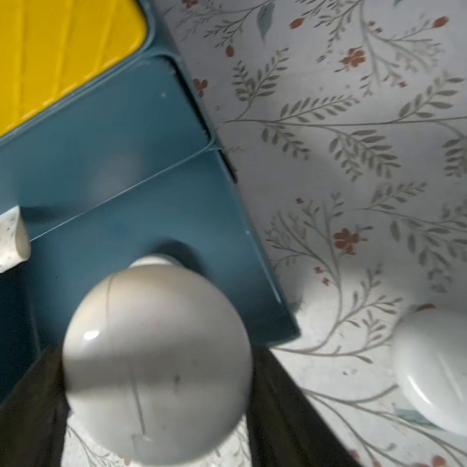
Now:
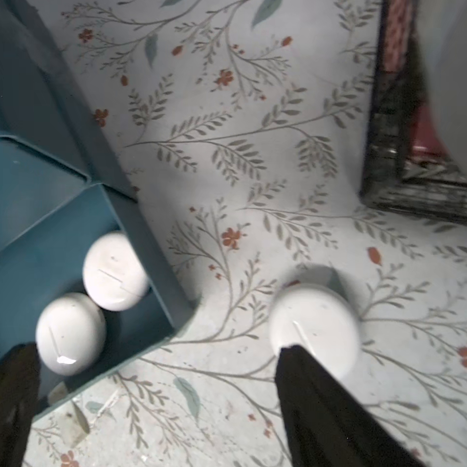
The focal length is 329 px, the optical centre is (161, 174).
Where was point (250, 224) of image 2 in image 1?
[373, 228]
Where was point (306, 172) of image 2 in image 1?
[454, 177]
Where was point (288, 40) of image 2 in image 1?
[443, 21]
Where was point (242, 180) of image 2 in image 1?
[366, 176]
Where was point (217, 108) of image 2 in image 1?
[342, 91]
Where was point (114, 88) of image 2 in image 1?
[217, 58]
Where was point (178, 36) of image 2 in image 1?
[300, 8]
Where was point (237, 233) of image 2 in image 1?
[354, 236]
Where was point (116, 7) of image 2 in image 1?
out of view
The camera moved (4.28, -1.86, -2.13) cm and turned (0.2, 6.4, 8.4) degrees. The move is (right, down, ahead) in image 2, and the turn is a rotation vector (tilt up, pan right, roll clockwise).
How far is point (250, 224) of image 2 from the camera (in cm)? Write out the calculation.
Match in image 1: (373, 228)
Lens distortion: small
Without the rotation = (373, 228) rotated by (-0.2, -6.4, -8.4) degrees = (330, 199)
Disparity in x = 330 − 250 = 80 px
Pixels from centre = 330 − 161 = 169 px
Depth = (focal length × move right − pixels from centre × move ahead) ÷ disparity = (329 × 4.28 − 169 × (-2.13)) ÷ 80 = (1408.12 − (-359.97)) ÷ 80 = 1768.09 ÷ 80 = 22.1 cm
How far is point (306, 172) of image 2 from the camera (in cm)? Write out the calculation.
Match in image 1: (454, 177)
Lens distortion: small
Without the rotation = (454, 177) rotated by (-0.2, -6.4, -8.4) degrees = (392, 141)
Disparity in x = 392 − 306 = 86 px
Pixels from centre = 392 − 161 = 231 px
Depth = (focal length × move right − pixels from centre × move ahead) ÷ disparity = (329 × 4.28 − 231 × (-2.13)) ÷ 86 = (1408.12 − (-492.03)) ÷ 86 = 1900.15 ÷ 86 = 22.1 cm
